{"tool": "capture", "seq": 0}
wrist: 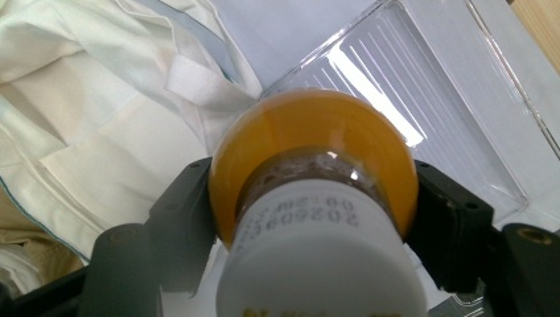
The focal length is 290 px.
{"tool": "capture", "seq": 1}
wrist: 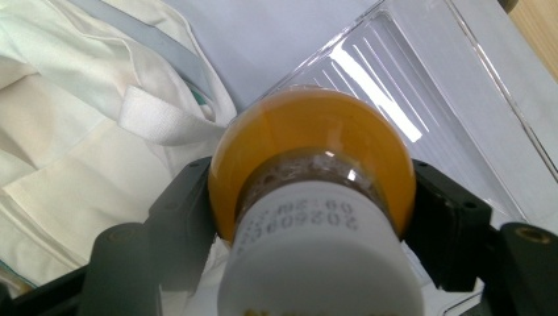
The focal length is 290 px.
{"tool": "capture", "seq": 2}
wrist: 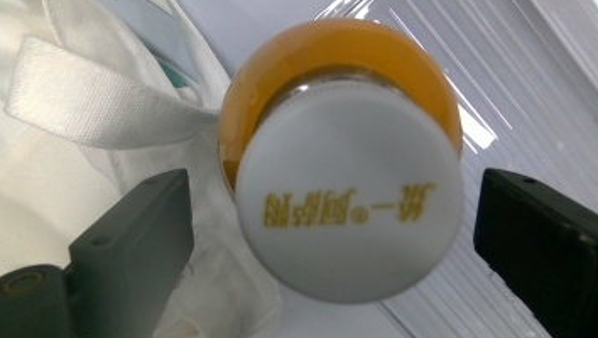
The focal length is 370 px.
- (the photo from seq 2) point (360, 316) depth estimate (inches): 9.5
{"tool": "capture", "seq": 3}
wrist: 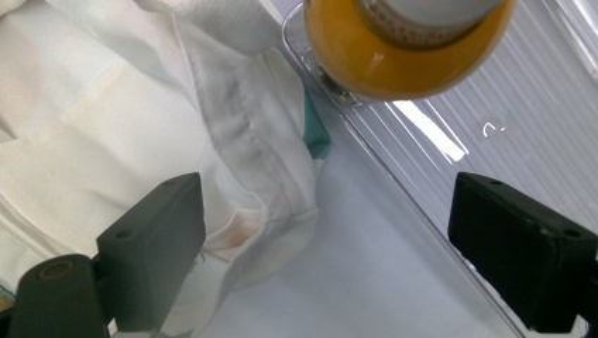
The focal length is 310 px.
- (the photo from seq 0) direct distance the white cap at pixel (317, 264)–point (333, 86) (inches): 9.8
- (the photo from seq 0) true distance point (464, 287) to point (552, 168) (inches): 12.1
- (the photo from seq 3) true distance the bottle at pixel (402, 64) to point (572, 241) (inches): 2.5
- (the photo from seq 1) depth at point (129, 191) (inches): 11.6
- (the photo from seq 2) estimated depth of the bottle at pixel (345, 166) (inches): 1.8
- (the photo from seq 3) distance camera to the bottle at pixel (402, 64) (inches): 3.8
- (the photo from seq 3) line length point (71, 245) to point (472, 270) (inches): 11.2
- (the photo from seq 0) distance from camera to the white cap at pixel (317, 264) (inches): 2.1
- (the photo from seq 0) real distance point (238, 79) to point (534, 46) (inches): 10.7
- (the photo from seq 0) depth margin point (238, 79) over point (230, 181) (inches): 7.2
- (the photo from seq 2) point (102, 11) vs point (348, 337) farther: point (348, 337)
